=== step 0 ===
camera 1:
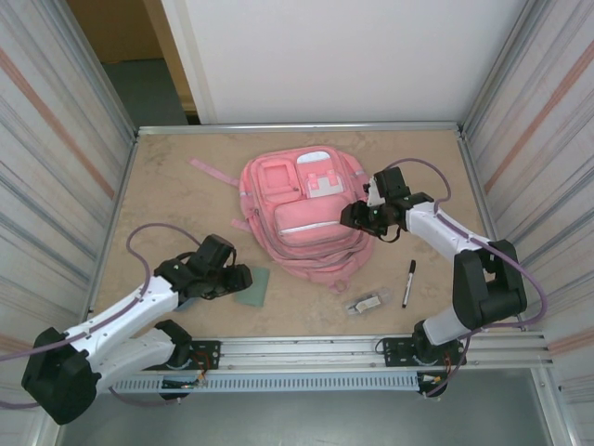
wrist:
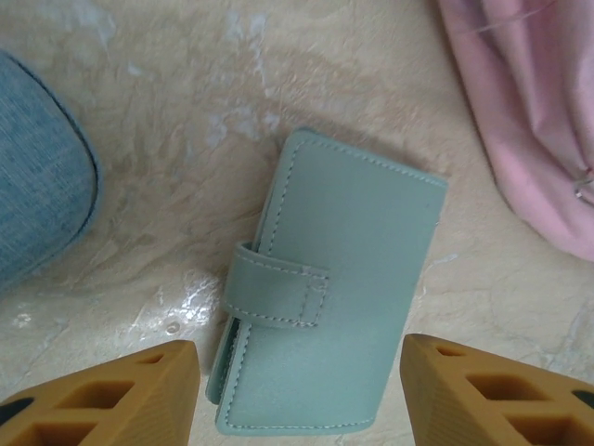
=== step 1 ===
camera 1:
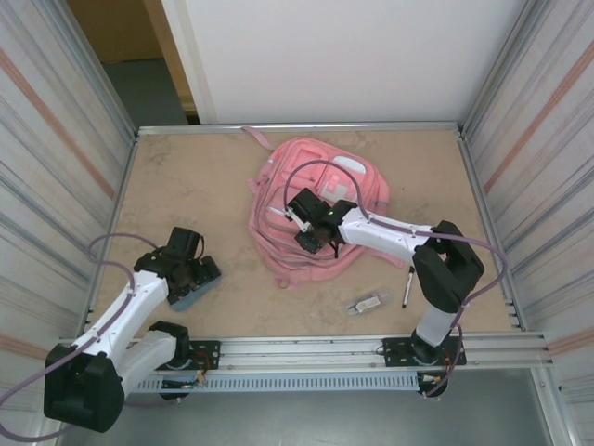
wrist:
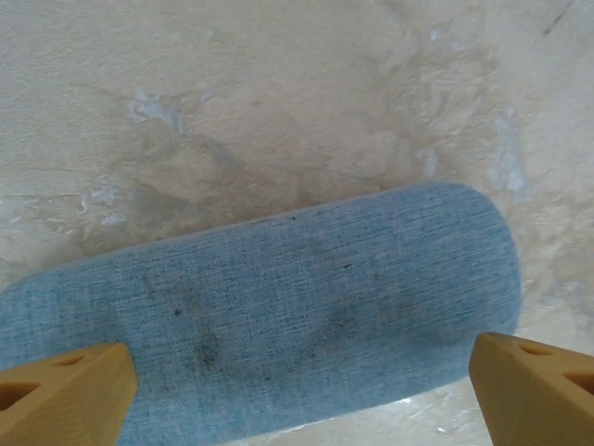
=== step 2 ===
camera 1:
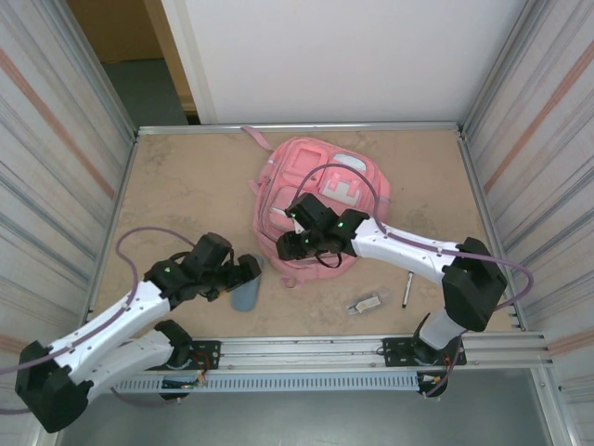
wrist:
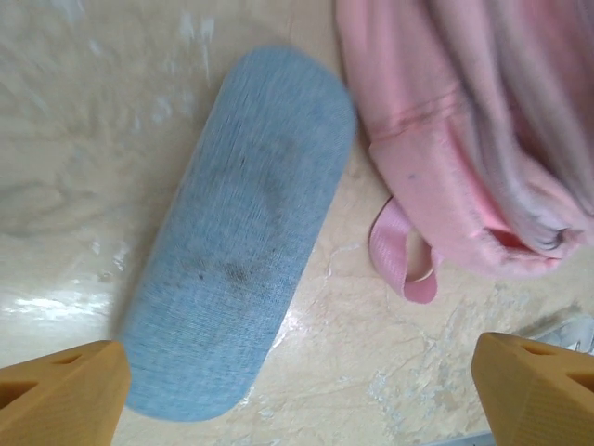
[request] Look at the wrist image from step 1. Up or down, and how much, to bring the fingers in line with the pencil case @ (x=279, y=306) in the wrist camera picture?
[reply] 0.009 m up
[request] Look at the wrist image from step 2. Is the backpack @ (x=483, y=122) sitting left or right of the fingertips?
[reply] Right
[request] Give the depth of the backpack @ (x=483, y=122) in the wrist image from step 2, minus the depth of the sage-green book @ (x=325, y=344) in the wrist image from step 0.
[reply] 0.026 m
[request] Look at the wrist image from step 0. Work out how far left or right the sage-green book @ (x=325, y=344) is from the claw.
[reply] 0.009 m to the right
